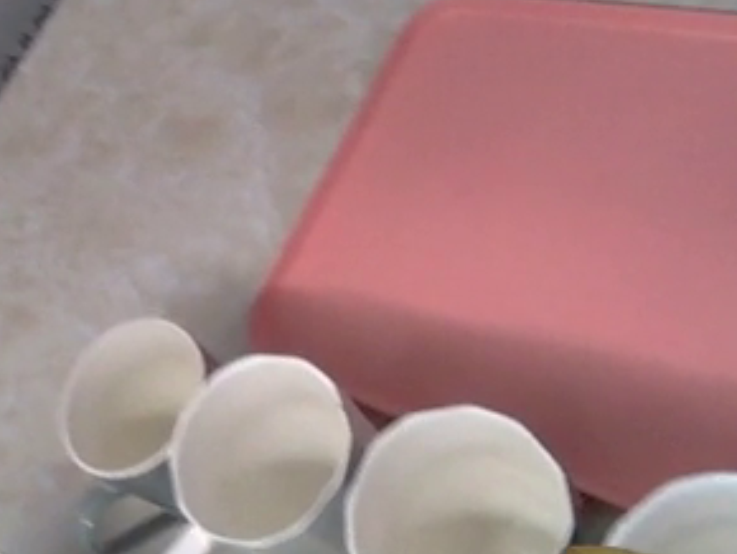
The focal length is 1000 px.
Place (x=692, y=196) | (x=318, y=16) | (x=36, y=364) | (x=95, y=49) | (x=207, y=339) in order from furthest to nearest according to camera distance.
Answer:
1. (x=95, y=49)
2. (x=318, y=16)
3. (x=36, y=364)
4. (x=207, y=339)
5. (x=692, y=196)

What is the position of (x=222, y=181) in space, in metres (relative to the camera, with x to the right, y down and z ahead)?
(-0.097, -0.063, 0.658)

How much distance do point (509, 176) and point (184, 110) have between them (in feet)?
0.833

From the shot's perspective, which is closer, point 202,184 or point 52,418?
point 52,418

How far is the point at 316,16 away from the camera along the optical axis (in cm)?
69.9

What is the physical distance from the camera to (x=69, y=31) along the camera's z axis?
2.642 ft

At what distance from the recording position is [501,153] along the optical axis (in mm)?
585

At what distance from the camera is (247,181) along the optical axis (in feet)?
2.135

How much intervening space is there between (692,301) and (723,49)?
0.151 meters

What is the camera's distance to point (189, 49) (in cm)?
73.7

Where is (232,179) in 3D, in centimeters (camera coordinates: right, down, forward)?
(-9.0, -6.5, 65.7)

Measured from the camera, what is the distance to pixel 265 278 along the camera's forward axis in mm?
607

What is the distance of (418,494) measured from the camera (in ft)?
1.375

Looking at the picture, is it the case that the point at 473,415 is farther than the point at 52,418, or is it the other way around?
the point at 52,418

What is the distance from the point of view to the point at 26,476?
1.977 feet

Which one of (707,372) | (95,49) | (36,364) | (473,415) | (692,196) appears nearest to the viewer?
(473,415)

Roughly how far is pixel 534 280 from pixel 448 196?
0.075m

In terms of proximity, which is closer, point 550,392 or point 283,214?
point 550,392

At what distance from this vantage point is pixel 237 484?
1.504ft

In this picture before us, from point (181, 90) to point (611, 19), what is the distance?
0.981 ft

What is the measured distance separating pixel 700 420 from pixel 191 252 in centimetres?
31.6

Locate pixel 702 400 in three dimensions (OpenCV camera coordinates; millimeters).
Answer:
(148, 55, 483)

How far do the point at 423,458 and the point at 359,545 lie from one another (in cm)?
4.5
